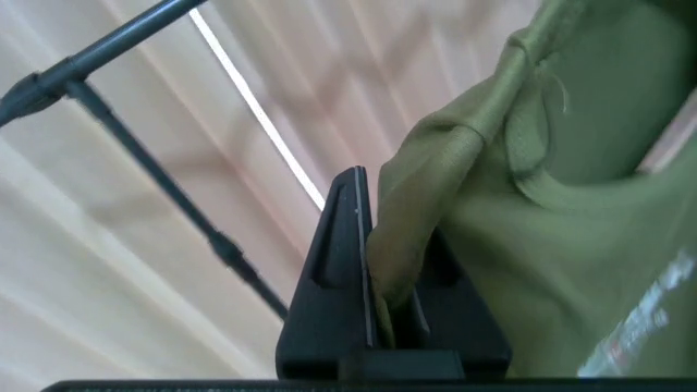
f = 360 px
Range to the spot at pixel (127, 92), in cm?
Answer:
63.0 centimeters
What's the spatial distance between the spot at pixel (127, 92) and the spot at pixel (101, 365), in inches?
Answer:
26.9 inches
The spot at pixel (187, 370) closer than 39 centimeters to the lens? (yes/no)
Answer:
no
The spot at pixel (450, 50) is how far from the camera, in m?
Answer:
0.716 meters
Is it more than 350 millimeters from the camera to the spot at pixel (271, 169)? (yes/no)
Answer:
yes
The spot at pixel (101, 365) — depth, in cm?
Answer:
85.9 centimeters
